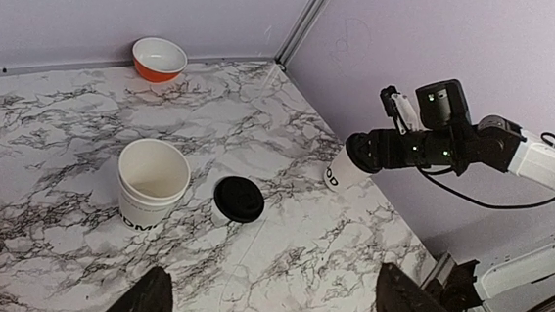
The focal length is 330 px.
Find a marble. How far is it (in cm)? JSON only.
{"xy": [45, 255], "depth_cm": 33.2}
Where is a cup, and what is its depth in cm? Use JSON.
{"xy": [154, 170], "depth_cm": 40.8}
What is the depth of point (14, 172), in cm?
38.2
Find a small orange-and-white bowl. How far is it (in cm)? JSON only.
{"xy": [159, 56], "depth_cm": 68.6}
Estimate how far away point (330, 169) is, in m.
0.669
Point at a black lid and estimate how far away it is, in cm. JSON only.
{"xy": [239, 200], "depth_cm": 53.3}
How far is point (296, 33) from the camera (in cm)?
95.7
